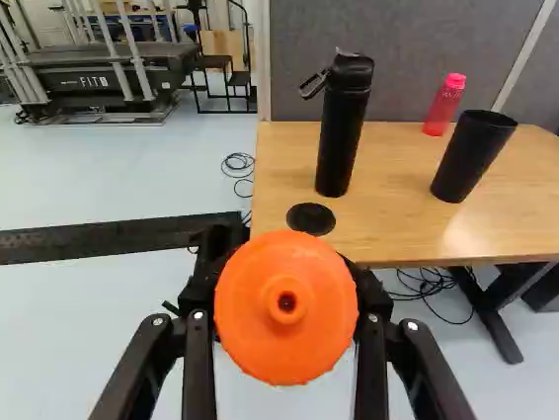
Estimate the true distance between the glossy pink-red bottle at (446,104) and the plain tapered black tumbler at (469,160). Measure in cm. Approximately 36.5 cm
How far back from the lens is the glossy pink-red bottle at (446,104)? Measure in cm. Approximately 67.4 cm
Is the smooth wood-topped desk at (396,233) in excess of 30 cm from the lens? Yes
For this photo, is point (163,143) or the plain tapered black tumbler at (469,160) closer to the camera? The plain tapered black tumbler at (469,160)
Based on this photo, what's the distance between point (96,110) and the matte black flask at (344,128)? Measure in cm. Approximately 329.9 cm
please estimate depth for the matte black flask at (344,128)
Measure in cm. Approximately 39.3 cm
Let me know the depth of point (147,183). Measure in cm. Approximately 169.6 cm
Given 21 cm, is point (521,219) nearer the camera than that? No
